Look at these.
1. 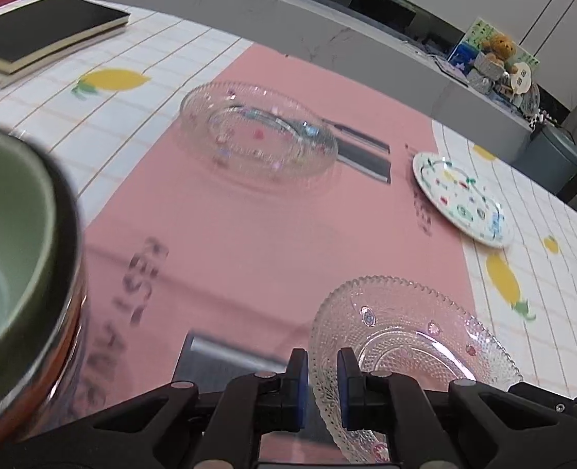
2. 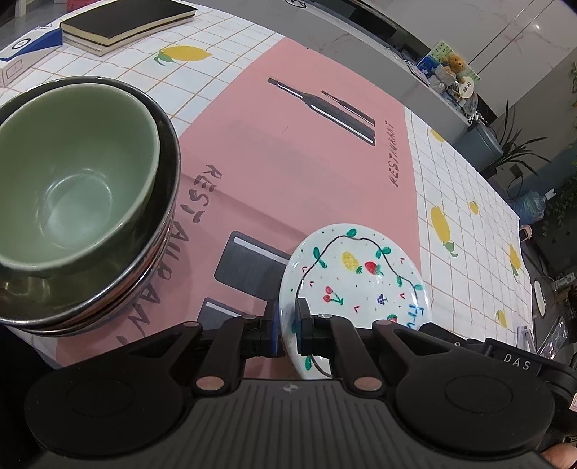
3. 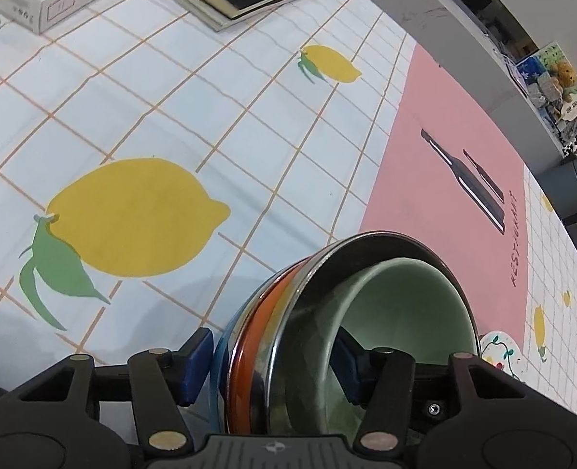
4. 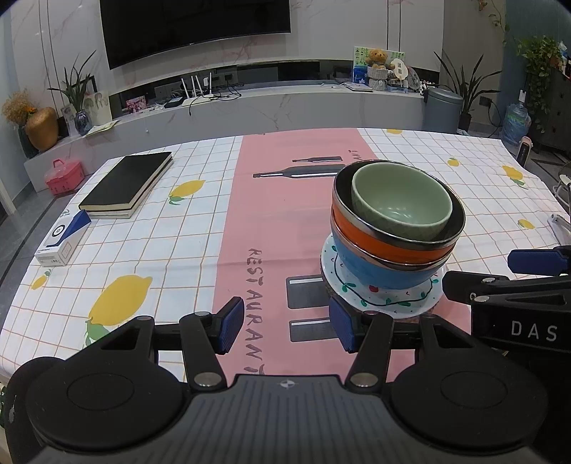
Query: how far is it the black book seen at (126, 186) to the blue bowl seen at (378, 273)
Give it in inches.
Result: roughly 18.7 inches
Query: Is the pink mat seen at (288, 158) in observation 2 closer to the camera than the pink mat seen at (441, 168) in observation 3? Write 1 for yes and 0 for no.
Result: 1
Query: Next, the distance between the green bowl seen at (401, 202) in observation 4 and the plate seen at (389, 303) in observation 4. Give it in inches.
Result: roughly 4.1 inches
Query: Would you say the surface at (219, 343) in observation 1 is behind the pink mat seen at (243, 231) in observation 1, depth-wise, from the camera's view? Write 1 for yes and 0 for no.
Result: 0
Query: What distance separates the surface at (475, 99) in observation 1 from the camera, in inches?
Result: roughly 55.8 inches
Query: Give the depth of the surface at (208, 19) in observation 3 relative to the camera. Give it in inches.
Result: roughly 10.3 inches
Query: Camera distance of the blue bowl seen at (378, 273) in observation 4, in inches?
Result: roughly 8.3 inches
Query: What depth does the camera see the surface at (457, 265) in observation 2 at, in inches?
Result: roughly 13.3 inches
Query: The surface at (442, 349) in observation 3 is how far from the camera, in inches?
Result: roughly 6.2 inches
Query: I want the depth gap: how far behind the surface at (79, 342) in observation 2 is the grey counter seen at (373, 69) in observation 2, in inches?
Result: roughly 43.3 inches
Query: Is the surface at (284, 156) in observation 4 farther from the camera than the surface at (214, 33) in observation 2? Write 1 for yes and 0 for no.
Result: 1
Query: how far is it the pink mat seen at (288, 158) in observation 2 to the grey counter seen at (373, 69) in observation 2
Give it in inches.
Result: roughly 54.0 inches
